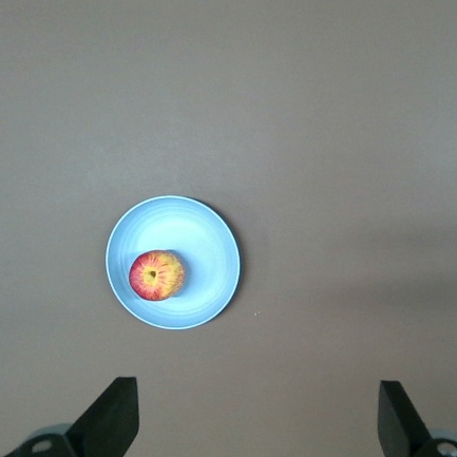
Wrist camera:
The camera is 611 millimetres above the work surface.
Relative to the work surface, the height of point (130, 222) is 17 millimetres.
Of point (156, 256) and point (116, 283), point (116, 283) is lower.
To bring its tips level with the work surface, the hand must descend 456 millimetres.
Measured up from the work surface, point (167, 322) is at 19 millimetres.
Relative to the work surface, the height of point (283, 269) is 0 millimetres.
